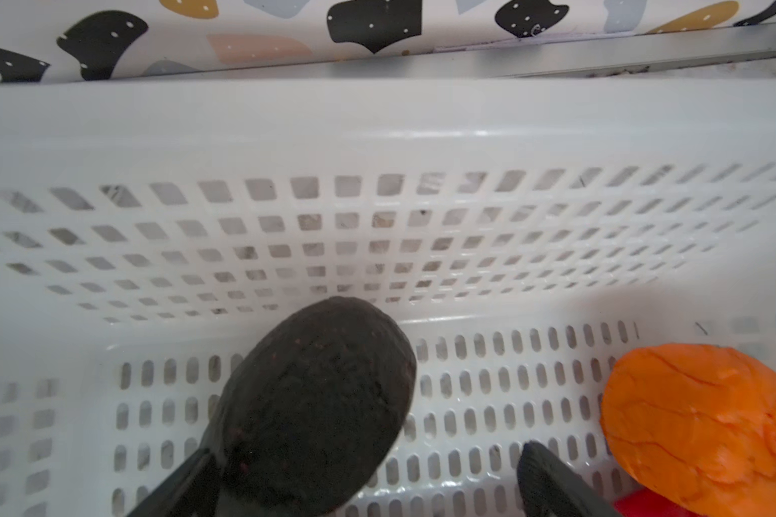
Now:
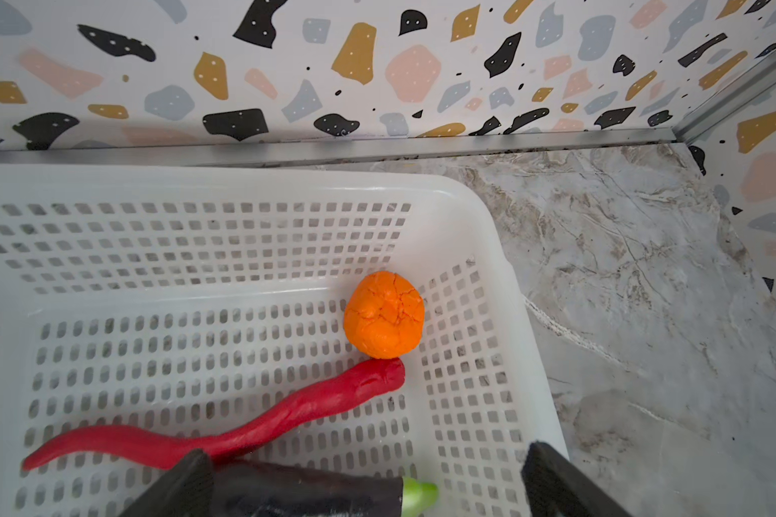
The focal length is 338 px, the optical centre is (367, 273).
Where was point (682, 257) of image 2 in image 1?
out of view
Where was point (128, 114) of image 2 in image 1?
[218, 8]
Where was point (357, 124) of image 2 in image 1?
[563, 12]
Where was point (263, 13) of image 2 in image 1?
out of view
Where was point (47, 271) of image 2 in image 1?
[115, 297]
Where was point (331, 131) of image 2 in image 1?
[517, 29]
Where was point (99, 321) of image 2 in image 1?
[199, 361]
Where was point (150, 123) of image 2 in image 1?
[249, 26]
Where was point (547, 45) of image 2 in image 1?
out of view
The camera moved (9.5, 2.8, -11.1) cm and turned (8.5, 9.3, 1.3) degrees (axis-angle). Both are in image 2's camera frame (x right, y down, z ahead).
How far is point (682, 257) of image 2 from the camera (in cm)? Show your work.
Same point in image 1: out of view, so can't triangulate
Estimated depth ≈ 41.5 cm
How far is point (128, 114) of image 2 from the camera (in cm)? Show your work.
Same point in image 1: (218, 8)
Lens distortion: small, but non-square pixels can throw off triangulation
Estimated depth ≈ 28.7 cm
